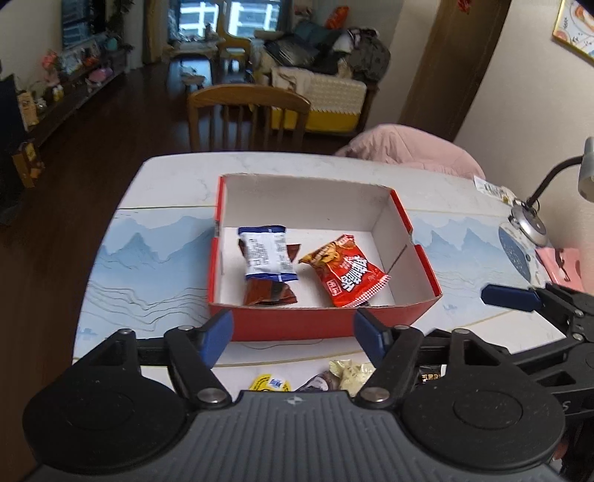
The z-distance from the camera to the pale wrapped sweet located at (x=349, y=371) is 308 mm.
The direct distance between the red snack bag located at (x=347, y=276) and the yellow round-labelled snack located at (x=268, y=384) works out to 182 mm.
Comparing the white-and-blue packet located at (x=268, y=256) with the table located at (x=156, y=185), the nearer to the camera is the white-and-blue packet.
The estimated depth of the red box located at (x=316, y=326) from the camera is 325 mm.
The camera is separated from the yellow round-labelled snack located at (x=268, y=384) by 308 mm.
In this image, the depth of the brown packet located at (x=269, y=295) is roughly 361 mm.
